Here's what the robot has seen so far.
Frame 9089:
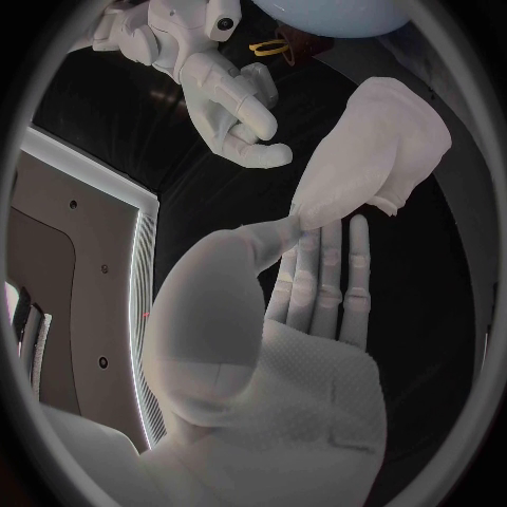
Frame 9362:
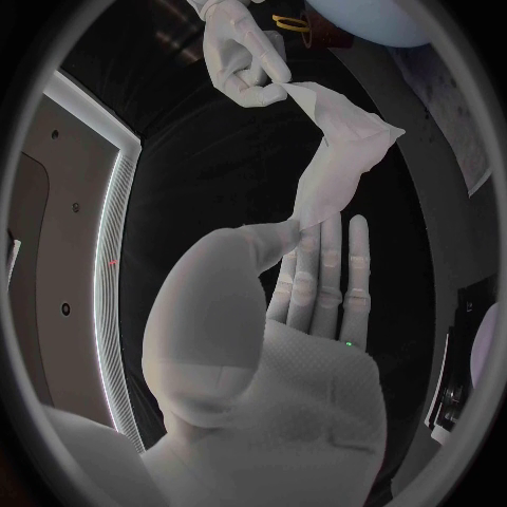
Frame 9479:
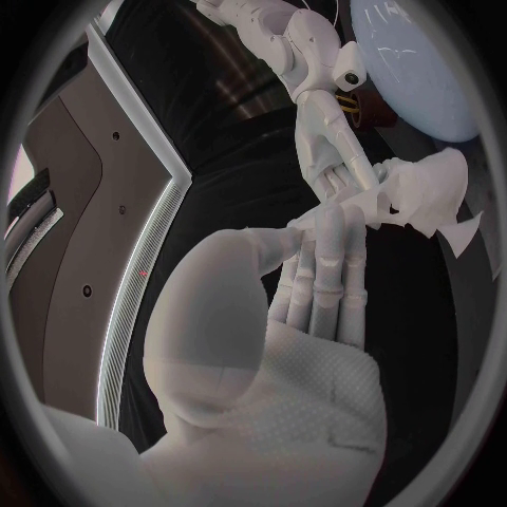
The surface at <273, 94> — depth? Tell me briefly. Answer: Its depth is about 0.846 m.
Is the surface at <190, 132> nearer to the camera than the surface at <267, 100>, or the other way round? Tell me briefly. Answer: The nearer one is the surface at <267, 100>.
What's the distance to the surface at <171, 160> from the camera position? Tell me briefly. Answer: Estimated at 1.247 m.
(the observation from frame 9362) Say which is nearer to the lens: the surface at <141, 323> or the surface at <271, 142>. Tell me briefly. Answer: the surface at <271, 142>
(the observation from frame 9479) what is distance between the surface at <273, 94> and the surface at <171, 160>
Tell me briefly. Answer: Roughly 1.118 m.
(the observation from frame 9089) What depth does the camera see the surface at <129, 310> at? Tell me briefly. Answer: Depth: 0.914 m.
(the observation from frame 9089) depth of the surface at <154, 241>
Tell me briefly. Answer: That's 1.257 m.
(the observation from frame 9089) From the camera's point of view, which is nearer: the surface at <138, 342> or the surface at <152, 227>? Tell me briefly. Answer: The surface at <138, 342> is closest.
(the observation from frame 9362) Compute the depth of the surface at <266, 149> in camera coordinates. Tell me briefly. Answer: Around 0.606 m.
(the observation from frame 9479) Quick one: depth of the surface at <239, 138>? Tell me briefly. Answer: That's 1.136 m.
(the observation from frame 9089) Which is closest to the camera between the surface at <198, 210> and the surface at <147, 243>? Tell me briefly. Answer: The surface at <198, 210> is nearer the lens.
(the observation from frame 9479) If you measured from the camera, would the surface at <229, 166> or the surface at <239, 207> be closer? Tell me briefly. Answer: Pretty sure it's the surface at <239, 207>.
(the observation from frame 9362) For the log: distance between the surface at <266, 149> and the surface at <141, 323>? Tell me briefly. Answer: ~1.107 m
